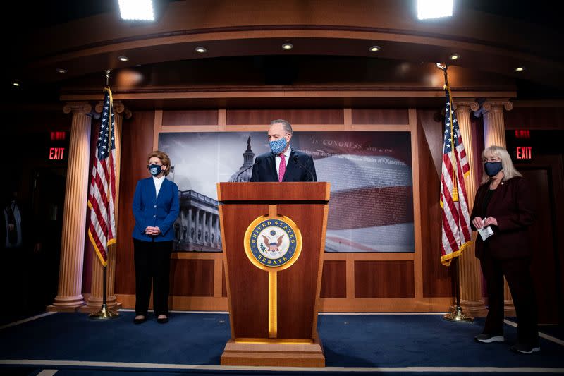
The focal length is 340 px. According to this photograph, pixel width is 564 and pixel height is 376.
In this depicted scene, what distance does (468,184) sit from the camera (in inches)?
165

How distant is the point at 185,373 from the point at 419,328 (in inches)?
91.5

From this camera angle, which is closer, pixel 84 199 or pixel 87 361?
pixel 87 361

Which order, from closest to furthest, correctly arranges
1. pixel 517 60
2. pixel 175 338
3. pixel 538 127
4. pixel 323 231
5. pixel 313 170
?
pixel 323 231, pixel 313 170, pixel 175 338, pixel 517 60, pixel 538 127

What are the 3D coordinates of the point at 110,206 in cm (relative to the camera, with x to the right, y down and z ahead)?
(-203, 22, 401)

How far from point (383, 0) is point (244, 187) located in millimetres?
2775

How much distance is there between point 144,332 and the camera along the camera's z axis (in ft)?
10.2

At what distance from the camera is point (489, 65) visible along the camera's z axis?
12.9 feet

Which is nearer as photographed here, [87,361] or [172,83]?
[87,361]

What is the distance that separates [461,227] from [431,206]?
2.09ft

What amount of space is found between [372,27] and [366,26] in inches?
2.7

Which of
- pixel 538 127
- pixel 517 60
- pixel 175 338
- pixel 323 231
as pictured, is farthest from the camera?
pixel 538 127

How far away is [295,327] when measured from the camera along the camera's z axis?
2.05 meters

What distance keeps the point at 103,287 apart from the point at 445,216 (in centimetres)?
408

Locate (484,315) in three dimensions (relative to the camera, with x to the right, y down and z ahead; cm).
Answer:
(237, 149, 397)

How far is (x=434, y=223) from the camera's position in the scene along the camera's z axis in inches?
171

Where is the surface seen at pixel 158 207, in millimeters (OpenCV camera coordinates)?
(-1322, 211, 3627)

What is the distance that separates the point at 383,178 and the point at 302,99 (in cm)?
146

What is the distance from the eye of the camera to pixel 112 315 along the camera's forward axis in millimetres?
3775

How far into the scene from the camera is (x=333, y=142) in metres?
4.48

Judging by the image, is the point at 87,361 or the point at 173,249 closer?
the point at 87,361

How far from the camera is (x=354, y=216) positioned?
432 cm

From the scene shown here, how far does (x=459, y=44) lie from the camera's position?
11.9 ft
